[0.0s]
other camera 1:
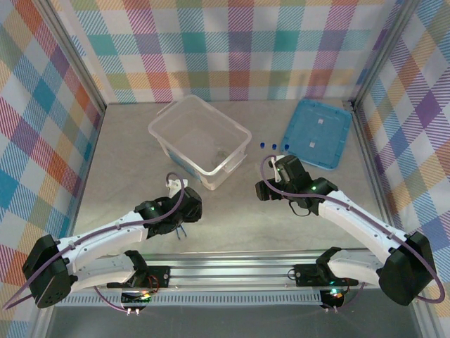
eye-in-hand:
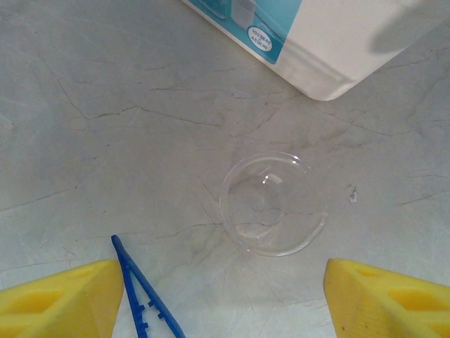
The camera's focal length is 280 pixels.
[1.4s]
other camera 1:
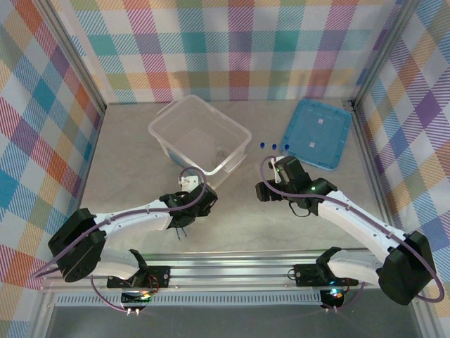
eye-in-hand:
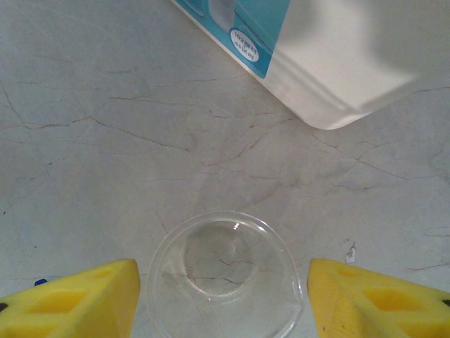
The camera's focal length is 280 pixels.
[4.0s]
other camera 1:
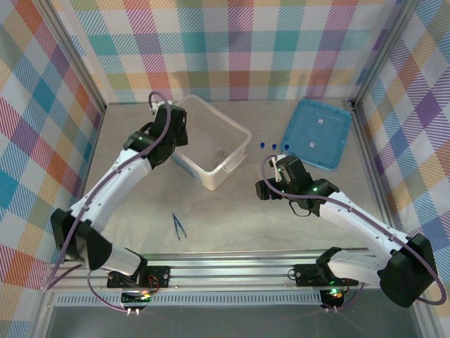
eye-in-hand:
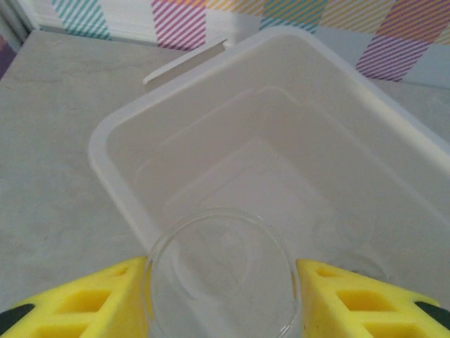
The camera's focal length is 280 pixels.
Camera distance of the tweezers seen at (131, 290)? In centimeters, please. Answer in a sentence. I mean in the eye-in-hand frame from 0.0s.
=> It's 16.8 centimetres away.
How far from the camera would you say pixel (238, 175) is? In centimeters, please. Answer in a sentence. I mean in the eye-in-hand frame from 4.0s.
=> Its depth is about 38.6 centimetres.
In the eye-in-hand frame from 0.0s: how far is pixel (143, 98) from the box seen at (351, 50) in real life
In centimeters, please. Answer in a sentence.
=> The distance is about 13.2 centimetres.
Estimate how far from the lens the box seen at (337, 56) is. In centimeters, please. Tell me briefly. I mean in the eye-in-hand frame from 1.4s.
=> Maybe 9.0 centimetres.
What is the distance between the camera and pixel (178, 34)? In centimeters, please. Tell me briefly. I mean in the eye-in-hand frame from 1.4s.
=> About 16.6 centimetres from the camera.
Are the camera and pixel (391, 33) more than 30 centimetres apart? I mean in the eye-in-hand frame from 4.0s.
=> yes
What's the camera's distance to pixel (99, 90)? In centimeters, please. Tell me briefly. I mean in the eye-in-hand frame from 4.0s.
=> 44.4 centimetres from the camera.
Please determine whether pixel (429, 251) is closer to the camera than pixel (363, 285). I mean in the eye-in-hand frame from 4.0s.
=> no
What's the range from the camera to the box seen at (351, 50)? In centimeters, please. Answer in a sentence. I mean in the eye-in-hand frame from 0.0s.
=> It's 13.1 centimetres away.
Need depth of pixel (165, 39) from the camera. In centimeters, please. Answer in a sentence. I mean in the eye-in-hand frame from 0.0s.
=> I'd say 20.2 centimetres.
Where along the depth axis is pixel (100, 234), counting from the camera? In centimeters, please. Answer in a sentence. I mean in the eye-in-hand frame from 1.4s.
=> That's 14.5 centimetres.
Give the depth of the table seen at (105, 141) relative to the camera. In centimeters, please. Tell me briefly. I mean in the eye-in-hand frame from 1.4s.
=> Somewhere near 15.3 centimetres.
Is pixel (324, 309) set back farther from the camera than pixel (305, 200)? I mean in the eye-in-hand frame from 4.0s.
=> no
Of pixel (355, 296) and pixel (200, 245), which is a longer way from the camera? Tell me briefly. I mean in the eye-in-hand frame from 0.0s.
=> Pixel (200, 245), I'd say.
